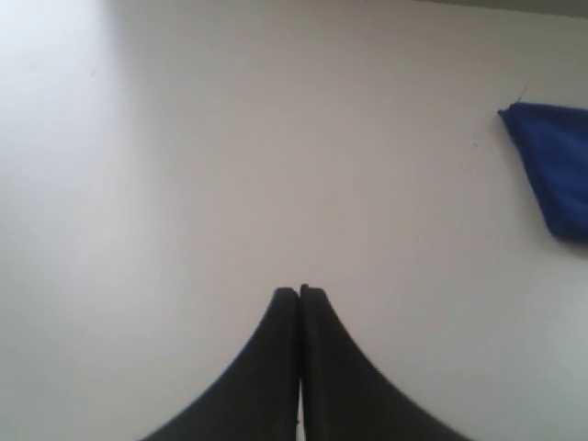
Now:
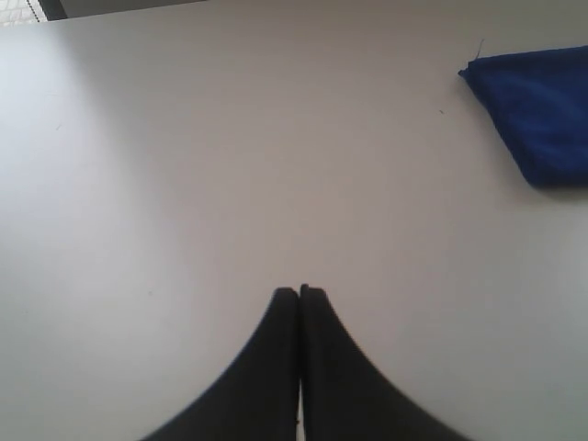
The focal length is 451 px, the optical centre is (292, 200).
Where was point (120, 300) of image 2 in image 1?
[133, 264]
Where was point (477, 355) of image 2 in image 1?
[478, 391]
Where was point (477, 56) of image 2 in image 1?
[518, 100]
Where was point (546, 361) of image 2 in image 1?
[544, 411]
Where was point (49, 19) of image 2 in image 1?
out of view
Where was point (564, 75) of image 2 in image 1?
out of view
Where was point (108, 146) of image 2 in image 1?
[142, 111]
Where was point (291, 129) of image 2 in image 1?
[325, 131]
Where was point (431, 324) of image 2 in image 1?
[437, 352]
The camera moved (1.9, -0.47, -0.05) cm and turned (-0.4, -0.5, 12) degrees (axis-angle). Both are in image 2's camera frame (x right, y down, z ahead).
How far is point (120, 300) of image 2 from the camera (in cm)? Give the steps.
In image 1: (133, 264)
Lens distortion: small
With the camera's turn undone = (133, 264) rotated by (0.4, 0.5, -12) degrees = (154, 292)
Parallax in x = 154 - 120 = 34 px
Pixels from centre = 154 - 292 = -138 px
Depth = (focal length × move right - pixels from centre × move ahead) / parallax = (451 × 1.9 - (-138) × (-0.05)) / 34 = (856.9 - 6.9) / 34 = 850 / 34 = 25.0 cm
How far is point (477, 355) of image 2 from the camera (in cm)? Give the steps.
In image 1: (478, 391)
Lens distortion: small
With the camera's turn undone = (478, 391) rotated by (0.4, 0.5, -12) degrees = (518, 345)
Parallax in x = 518 - 477 = 41 px
Pixels from centre = 518 - 292 = 226 px
Depth = (focal length × move right - pixels from centre × move ahead) / parallax = (451 × 1.9 - 226 × (-0.05)) / 41 = (856.9 - (-11.3)) / 41 = 868.2 / 41 = 21.2 cm
